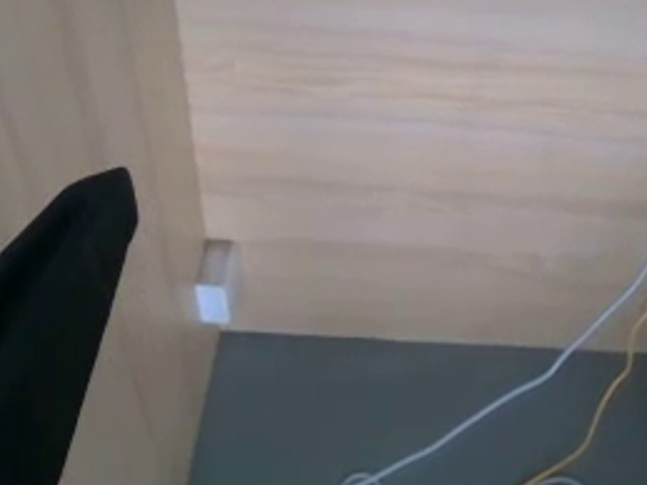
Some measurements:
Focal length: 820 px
Q: Compare the depth of the surface at column 318, row 108 and the surface at column 470, row 256; which is closer to the camera?
A: the surface at column 318, row 108
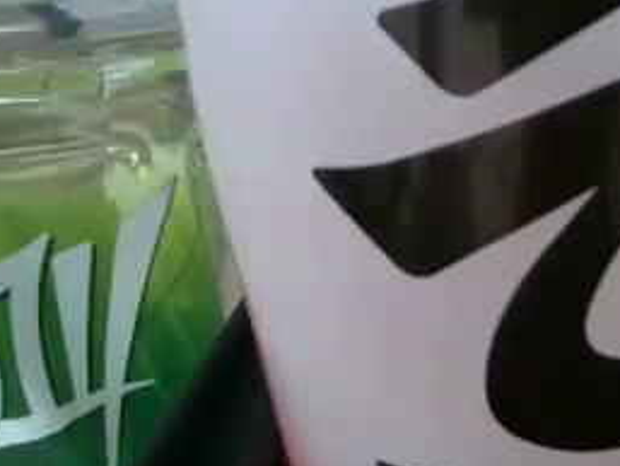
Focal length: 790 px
Q: Compare the depth of the surface at column 172, row 216 and the white bottle near column 563, row 172; which is closer to the camera?
A: the white bottle near column 563, row 172
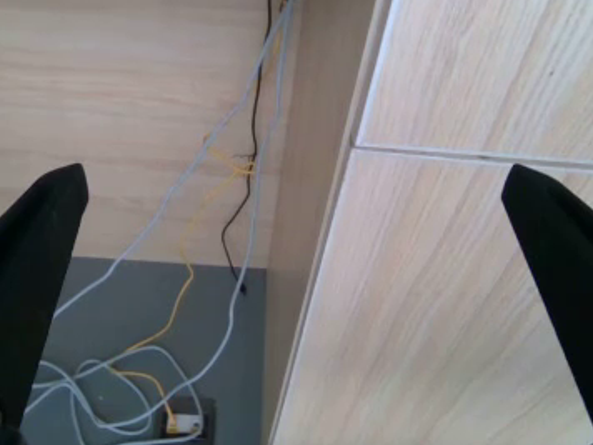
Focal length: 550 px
Q: Compare the depth of the surface at column 542, row 119 and the surface at column 160, row 152; which is closer to the camera?
A: the surface at column 542, row 119
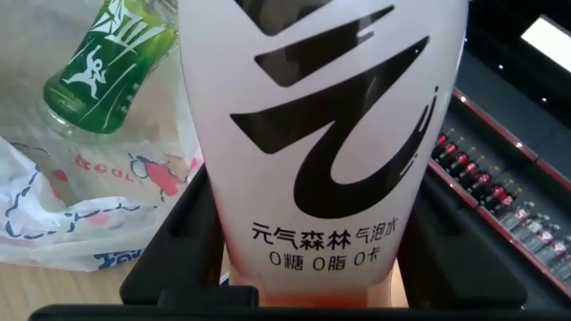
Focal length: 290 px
Q: Compare the depth of the shopping bag near column 62, row 223 and the surface at column 409, row 153; which is closer to the camera?
A: the surface at column 409, row 153
